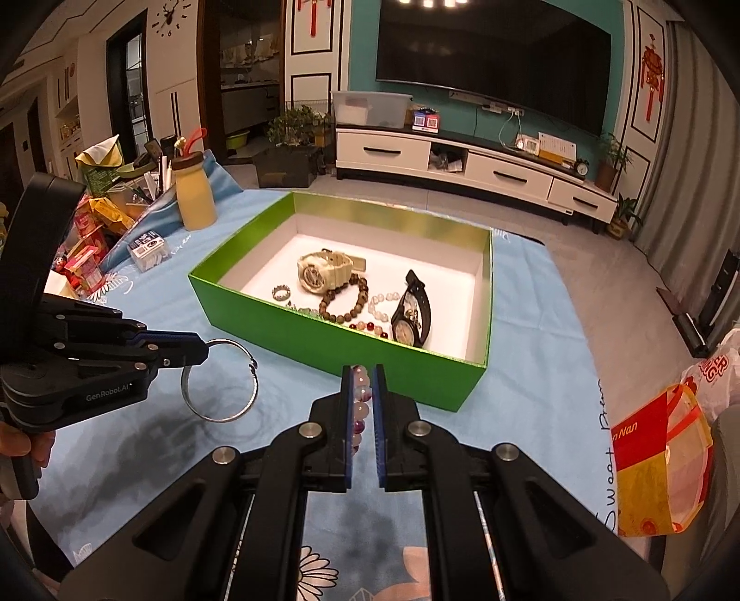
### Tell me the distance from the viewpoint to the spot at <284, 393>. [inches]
9.3 inches

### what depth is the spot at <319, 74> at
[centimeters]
154.2 centimeters

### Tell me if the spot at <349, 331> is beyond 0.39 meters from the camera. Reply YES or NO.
NO

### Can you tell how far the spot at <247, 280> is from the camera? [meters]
0.337 meters

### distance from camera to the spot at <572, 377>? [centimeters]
24.9 centimeters

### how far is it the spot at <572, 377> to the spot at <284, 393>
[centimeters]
30.4 centimeters

